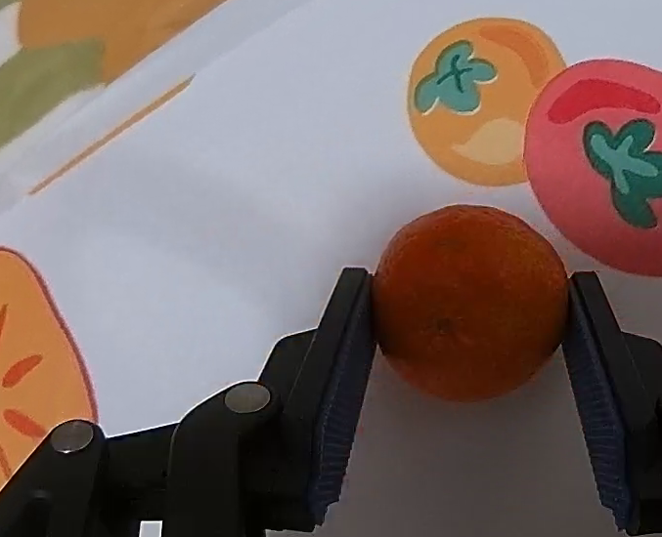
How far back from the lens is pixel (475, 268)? 10.3 cm
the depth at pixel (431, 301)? 10.6 cm
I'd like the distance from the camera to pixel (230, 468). 7.4 cm
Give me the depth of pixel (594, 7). 14.6 cm
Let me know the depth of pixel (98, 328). 15.4 cm
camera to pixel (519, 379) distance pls 11.0 cm
